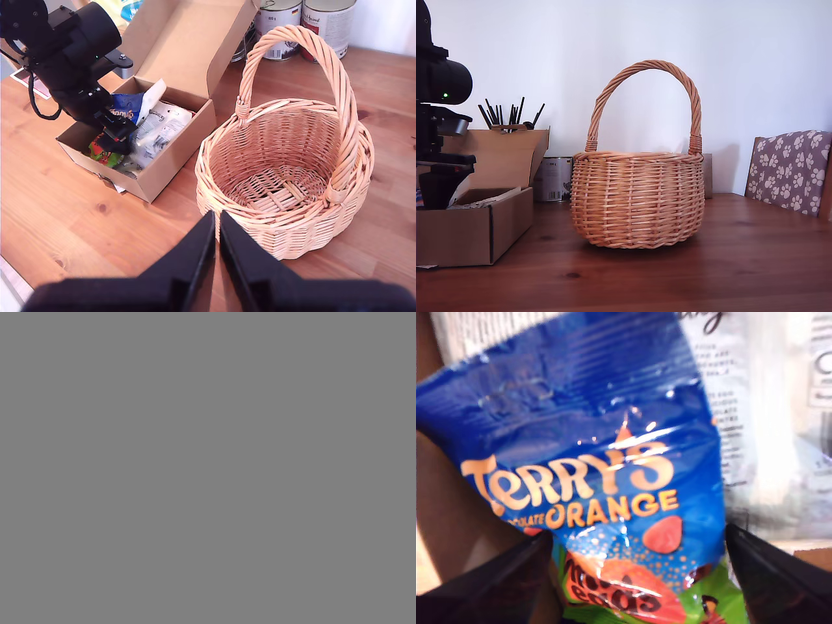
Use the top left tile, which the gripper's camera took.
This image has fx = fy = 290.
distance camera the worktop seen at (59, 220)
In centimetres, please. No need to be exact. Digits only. 48
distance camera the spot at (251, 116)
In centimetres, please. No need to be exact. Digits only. 40
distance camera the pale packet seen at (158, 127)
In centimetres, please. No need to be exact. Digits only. 54
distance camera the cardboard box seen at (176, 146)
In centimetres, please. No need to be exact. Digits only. 47
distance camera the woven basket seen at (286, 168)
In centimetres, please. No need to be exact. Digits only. 47
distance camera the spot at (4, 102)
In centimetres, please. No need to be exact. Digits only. 74
